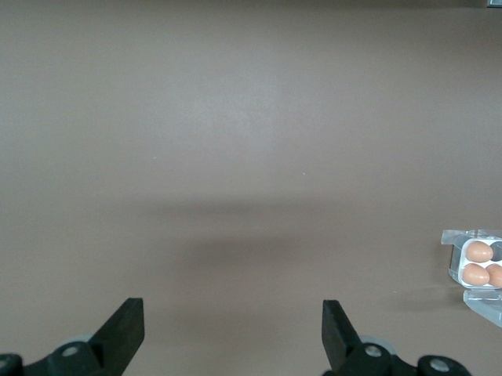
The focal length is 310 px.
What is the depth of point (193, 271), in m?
0.58
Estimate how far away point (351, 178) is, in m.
0.58
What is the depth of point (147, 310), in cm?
58.9
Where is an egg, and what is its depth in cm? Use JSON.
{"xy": [478, 252], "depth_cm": 56.4}
